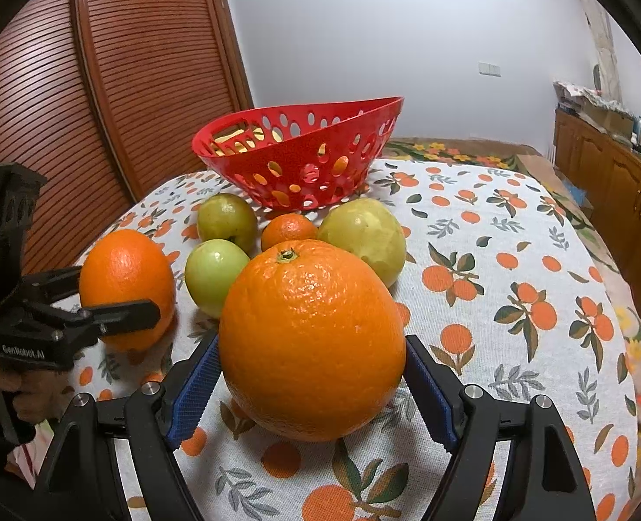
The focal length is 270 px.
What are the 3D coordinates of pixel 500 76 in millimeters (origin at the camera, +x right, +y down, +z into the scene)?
(1335, -1351, 1278)

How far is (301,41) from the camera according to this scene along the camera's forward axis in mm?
1581

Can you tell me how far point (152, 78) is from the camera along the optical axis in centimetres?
67.3

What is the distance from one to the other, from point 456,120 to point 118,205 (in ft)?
7.13

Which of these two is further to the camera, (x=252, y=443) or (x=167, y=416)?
(x=252, y=443)

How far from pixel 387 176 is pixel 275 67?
2146mm

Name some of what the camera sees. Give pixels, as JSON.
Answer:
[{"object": "louvred wooden door", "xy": [101, 104]}]

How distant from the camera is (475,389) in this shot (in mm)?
69

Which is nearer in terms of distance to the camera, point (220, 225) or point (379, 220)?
point (379, 220)

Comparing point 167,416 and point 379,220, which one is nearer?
point 167,416

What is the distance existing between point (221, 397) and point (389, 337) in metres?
0.11

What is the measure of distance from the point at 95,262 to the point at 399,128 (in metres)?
2.19

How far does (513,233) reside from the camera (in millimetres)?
208

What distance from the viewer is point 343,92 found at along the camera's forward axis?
1.81 meters

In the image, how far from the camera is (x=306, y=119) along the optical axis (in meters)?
0.37

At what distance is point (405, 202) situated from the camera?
27.3 cm

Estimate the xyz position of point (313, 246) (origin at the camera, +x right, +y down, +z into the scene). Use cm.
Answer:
(-0.2, -0.5, 9.8)

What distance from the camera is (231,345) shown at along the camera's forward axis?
0.08 m
